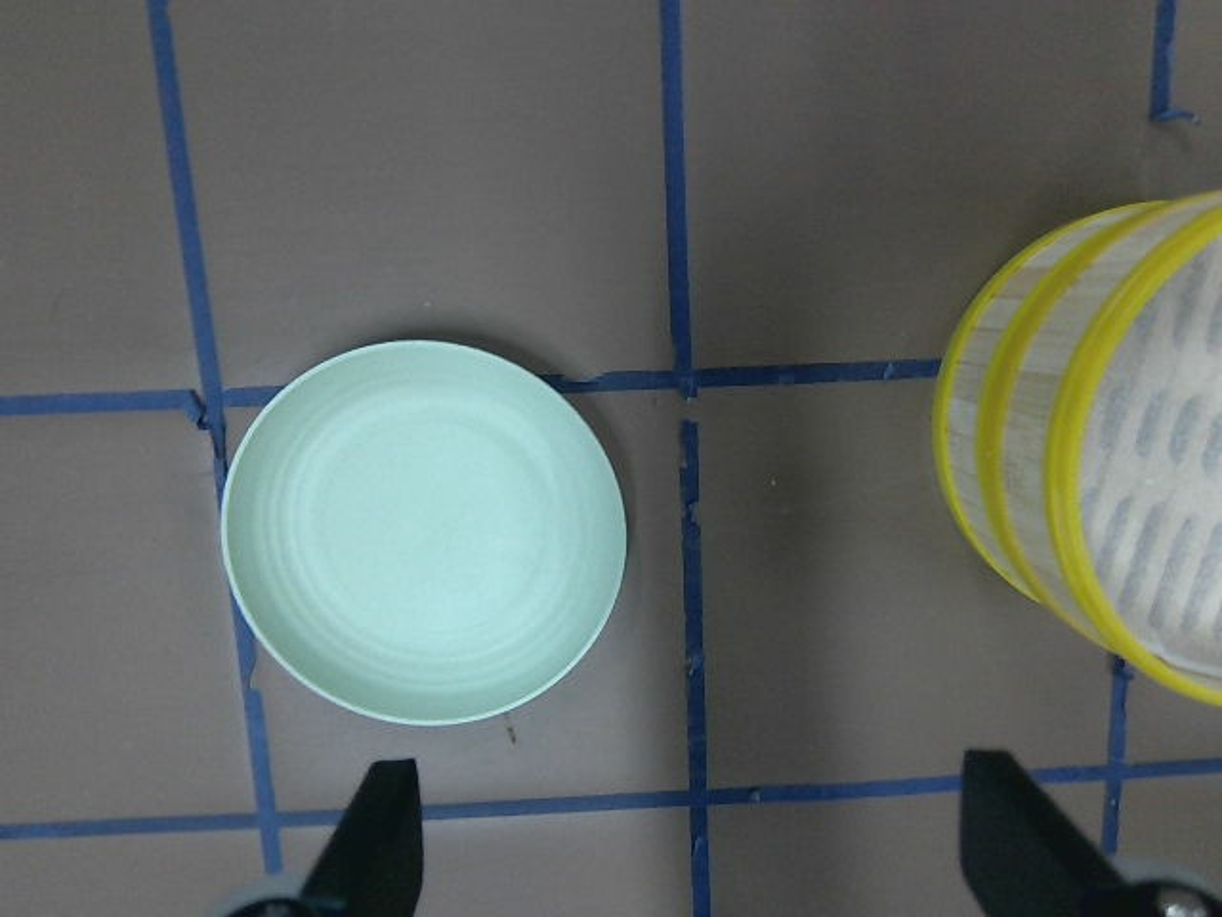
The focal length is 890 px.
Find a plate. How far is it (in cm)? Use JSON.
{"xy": [426, 533], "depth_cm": 46.5}
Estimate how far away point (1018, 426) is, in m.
0.39
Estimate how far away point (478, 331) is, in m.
0.45
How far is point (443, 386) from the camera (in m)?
0.45
